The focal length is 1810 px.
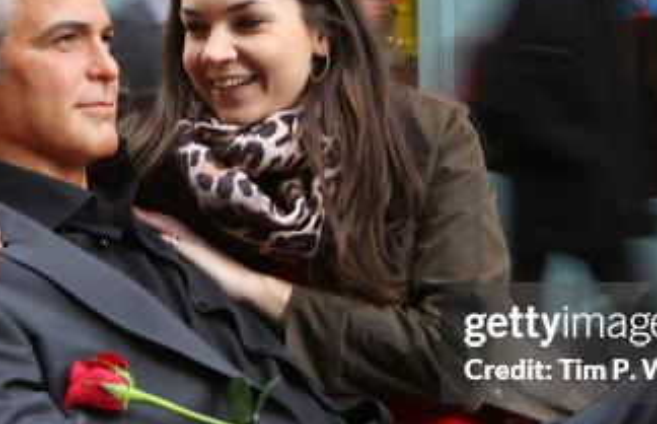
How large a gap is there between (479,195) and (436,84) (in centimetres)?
461

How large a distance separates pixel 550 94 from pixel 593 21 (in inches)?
11.9

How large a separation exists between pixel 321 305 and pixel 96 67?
537 mm

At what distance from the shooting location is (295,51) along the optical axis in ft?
10.2

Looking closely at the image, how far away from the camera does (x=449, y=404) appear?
3.09 metres

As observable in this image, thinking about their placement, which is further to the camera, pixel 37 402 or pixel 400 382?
pixel 400 382

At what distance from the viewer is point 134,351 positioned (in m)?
2.73

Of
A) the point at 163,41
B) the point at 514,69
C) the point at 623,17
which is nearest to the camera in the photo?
the point at 163,41

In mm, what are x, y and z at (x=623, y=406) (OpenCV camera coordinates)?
(438, 289, 2692)

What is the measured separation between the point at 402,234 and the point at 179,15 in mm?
573

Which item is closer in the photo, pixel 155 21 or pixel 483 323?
pixel 483 323

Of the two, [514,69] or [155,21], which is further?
[514,69]

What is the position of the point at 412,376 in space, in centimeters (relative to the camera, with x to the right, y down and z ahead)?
(14, 27, 301)

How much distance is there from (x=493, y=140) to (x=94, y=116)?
2539 millimetres

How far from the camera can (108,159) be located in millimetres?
3053

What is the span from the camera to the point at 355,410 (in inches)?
118

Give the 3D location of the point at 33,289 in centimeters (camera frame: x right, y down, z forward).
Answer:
(-44, 11, 268)

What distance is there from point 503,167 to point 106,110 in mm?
2479

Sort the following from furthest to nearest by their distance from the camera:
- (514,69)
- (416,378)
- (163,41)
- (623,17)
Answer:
(623,17), (514,69), (163,41), (416,378)

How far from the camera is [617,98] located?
525cm

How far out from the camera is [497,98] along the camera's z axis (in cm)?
530

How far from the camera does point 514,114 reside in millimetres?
5269

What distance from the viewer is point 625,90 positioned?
5.40 meters
